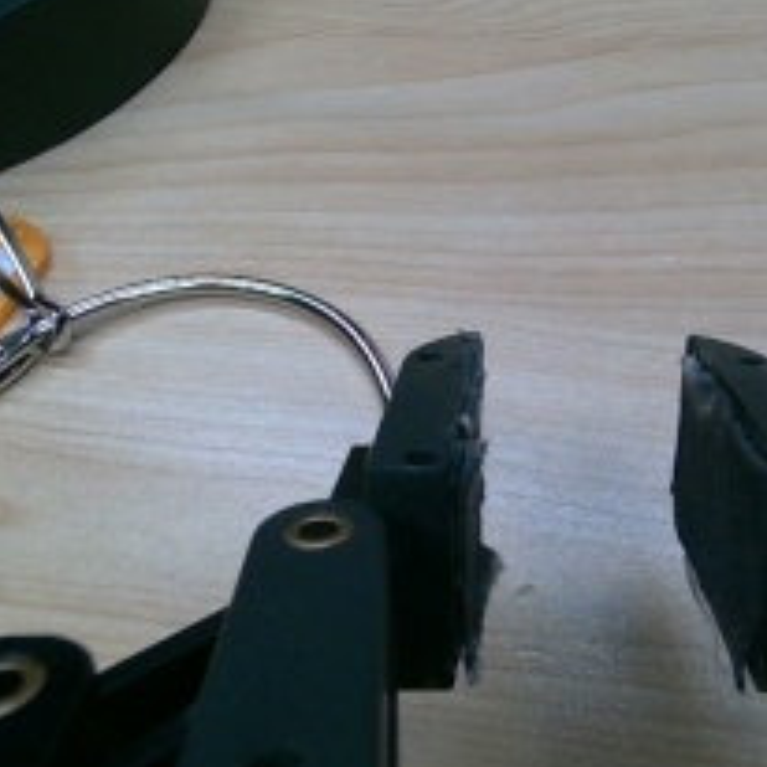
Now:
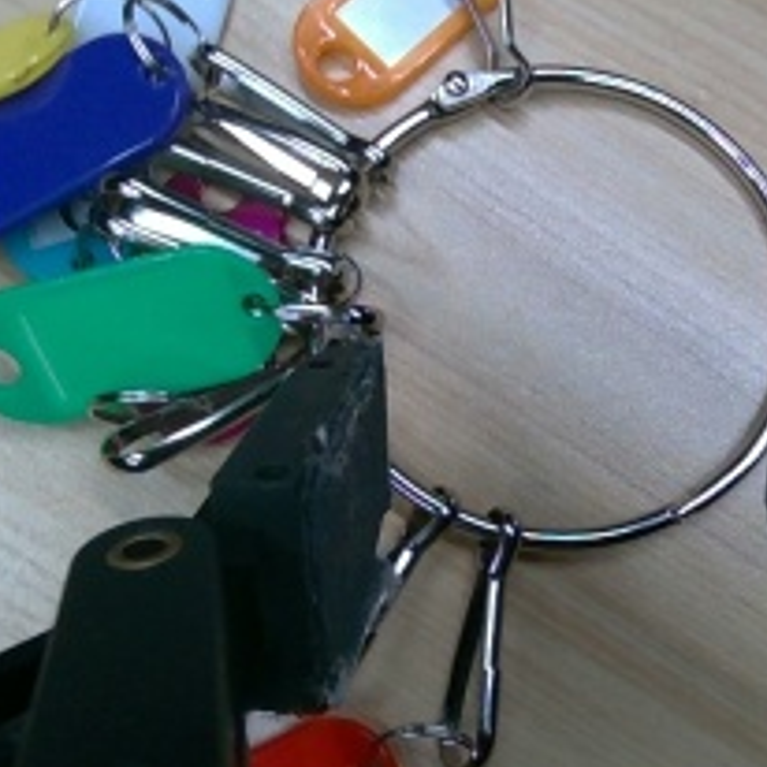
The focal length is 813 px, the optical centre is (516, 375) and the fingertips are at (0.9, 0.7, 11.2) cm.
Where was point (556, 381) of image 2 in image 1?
[159, 571]
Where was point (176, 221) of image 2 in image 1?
out of view
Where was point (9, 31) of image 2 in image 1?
out of view
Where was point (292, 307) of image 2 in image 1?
out of view
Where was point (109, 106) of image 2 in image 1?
out of view
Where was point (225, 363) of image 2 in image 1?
out of view
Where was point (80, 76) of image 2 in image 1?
out of view
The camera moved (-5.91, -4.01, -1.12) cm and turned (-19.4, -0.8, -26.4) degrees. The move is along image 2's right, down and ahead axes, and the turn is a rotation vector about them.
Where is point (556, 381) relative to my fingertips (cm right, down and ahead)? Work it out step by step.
In image 1: (159, 571)
Lens distortion: small
With the camera's turn undone = (159, 571) rotated by (19.4, 0.8, 26.4) degrees = (182, 124)
Parallax in x = 182 − 556 = -374 px
Pixels from centre = 182 − 516 = -334 px
Depth = (focal length × move right − pixels from centre × move ahead) ÷ parallax = (813 × (-5.91) − (-334) × (-1.12)) ÷ (-374) = (-4804.83 − 374.08) ÷ (-374) = -5178.91 ÷ (-374) = 13.8 cm
Right of the camera = (x − centre x) × depth ÷ focal length = (556 − 516) × 13.8 ÷ 813 = 0.7 cm
Down from the camera = (y − centre y) × depth ÷ focal length = (381 − 375) × 13.8 ÷ 813 = 0.1 cm
Offset = (right, down, depth) − fingertips = (0.7, 0.1, 13.8) − (0.9, 0.7, 11.2) = (-0.2, -0.6, 2.6) cm
Between the fingers? no
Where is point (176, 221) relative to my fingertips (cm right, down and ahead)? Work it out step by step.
In image 1: out of view, so can't triangulate
Depth by eye ≈ 11.8 cm
Right of the camera = (x − centre x) × depth ÷ focal length = (176 − 516) × 11.8 ÷ 813 = -4.9 cm
Down from the camera = (y − centre y) × depth ÷ focal length = (221 − 375) × 11.8 ÷ 813 = -2.2 cm
Offset = (right, down, depth) − fingertips = (-4.9, -2.2, 11.8) − (0.9, 0.7, 11.2) = (-5.8, -2.9, 0.6) cm
Between the fingers? no
